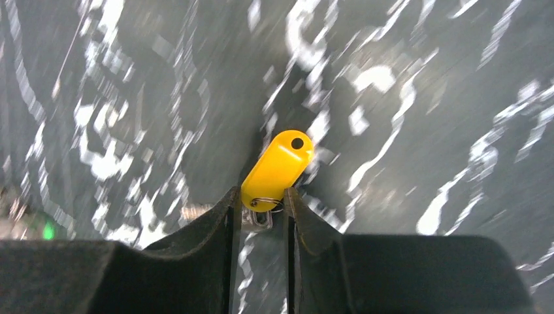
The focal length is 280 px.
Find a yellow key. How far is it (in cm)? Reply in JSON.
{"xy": [283, 161], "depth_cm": 13.6}
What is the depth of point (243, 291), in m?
0.177
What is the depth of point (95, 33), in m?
0.140
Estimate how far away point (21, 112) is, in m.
0.159
